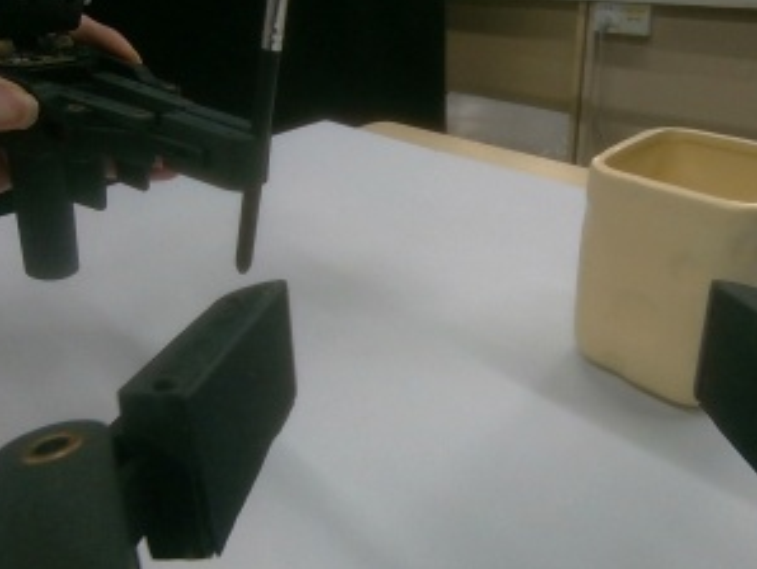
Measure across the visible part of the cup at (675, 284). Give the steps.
Real span ≈ 13.4 cm
Edge pixels: (649, 392), (714, 133)
Span in the image = sqrt((714 - 649)^2 + (392 - 133)^2) = 267 px
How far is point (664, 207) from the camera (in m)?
0.228
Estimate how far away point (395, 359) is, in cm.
31.3
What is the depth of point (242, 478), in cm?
7.4
